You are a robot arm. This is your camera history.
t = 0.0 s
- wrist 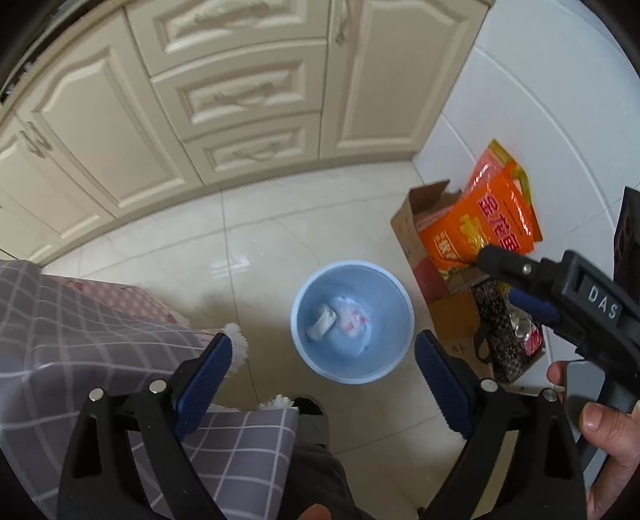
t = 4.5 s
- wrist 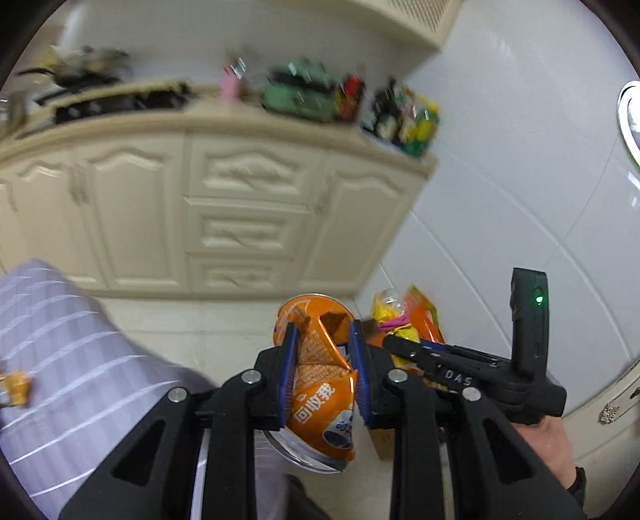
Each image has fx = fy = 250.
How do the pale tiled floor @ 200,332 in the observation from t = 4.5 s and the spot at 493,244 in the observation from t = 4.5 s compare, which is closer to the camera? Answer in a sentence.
The spot at 493,244 in the observation from t = 4.5 s is in front.
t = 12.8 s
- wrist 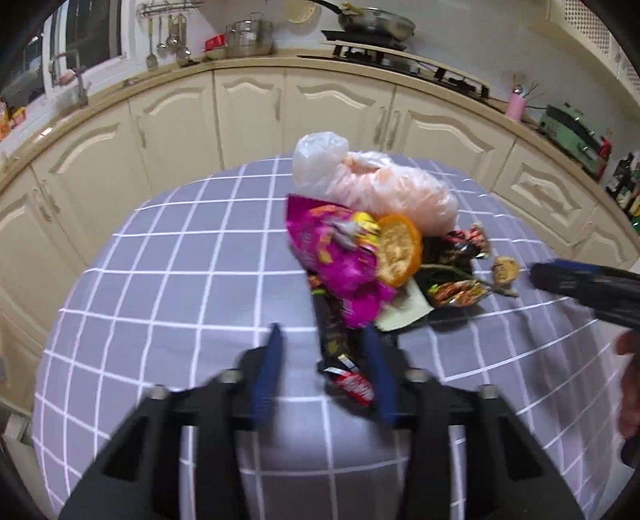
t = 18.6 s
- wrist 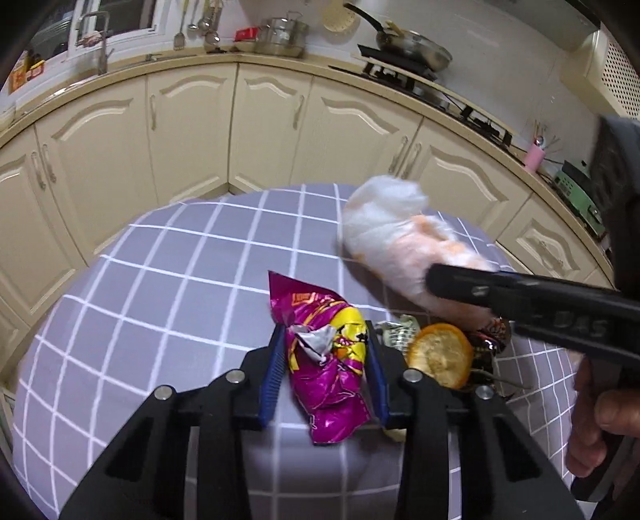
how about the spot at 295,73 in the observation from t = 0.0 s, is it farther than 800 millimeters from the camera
no
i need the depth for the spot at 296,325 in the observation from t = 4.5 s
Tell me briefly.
Maybe 112 millimeters.
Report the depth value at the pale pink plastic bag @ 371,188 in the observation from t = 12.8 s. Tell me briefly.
139 millimeters from the camera.
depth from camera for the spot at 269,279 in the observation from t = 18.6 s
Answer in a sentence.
I'd say 155 millimeters.
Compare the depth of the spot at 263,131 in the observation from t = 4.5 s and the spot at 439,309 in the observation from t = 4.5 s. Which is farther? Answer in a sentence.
That would be the spot at 439,309 in the observation from t = 4.5 s.
